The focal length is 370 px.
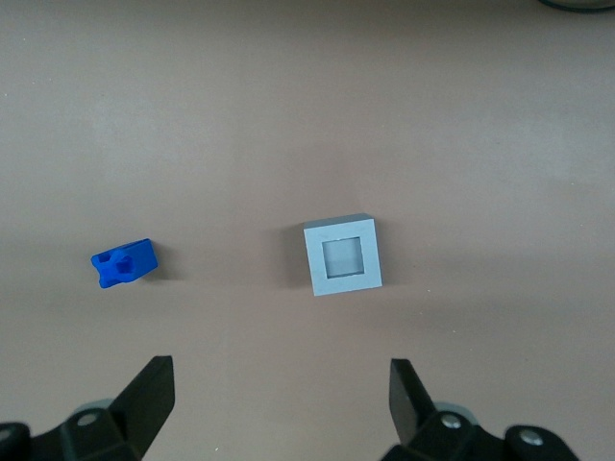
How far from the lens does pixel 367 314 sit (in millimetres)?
572

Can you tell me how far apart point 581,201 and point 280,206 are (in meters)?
0.45

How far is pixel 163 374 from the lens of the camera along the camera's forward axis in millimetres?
129

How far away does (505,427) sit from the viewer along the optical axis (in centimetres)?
59.7

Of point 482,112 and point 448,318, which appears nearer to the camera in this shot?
point 482,112

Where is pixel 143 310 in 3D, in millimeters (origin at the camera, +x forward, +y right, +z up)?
(570, -260, -123)

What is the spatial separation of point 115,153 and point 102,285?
19.5cm

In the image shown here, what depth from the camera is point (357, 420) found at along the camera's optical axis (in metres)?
0.59

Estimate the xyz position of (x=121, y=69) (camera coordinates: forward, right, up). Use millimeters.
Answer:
(522, -271, 230)

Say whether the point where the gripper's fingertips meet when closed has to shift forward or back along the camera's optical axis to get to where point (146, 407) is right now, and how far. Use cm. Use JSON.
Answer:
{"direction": "back", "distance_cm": 4.1}

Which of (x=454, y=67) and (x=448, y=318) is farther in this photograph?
(x=448, y=318)

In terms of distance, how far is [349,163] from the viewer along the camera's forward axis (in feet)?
1.78

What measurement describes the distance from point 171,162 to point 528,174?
527 mm

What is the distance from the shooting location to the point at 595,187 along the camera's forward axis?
21.56 inches

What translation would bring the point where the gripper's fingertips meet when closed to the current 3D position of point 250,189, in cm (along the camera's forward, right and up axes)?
(39.1, -8.1, 11.4)

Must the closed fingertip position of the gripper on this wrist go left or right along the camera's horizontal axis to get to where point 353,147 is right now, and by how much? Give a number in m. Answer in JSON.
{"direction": "right", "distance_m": 0.070}

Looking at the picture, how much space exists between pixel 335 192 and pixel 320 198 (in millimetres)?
24

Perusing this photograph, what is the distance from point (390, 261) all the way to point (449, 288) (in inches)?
3.97

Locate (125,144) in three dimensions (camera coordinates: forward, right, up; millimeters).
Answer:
(536, -272, 126)

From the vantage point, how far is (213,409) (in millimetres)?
592

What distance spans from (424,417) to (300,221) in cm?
45.5

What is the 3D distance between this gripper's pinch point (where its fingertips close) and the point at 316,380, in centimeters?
46.9

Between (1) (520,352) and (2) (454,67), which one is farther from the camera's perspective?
(1) (520,352)

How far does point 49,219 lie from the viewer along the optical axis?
1.806ft

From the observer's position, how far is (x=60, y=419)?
59.2 centimetres
